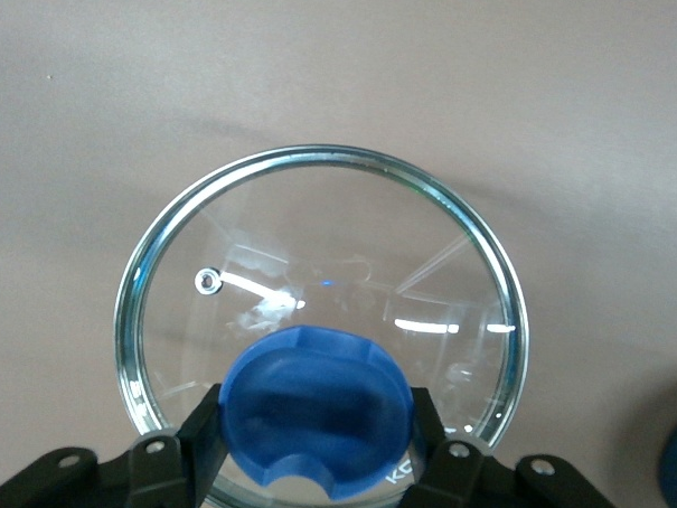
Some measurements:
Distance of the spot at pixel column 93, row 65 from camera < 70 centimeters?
yes

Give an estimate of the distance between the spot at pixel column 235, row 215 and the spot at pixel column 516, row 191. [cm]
My estimate is 20.8 centimeters.

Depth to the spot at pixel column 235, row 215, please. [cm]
It's 32.6 centimeters away.

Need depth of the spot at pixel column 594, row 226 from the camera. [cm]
Somewhere near 31.6 centimeters.

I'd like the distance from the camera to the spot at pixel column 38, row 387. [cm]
Estimated at 38.1 centimeters.

